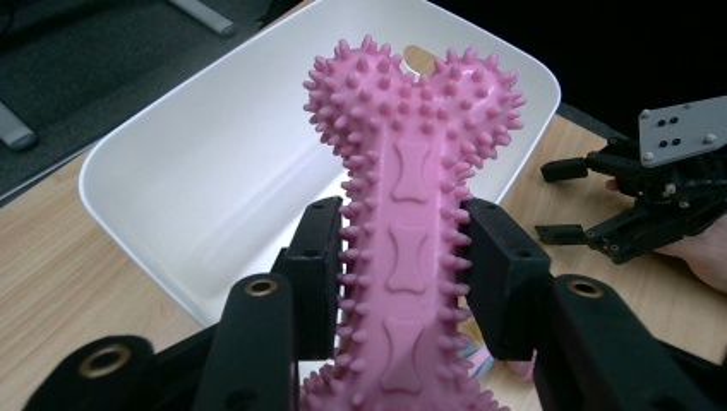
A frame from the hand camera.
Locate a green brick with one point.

There isn't a green brick in this view.

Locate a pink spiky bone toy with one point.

[412, 213]

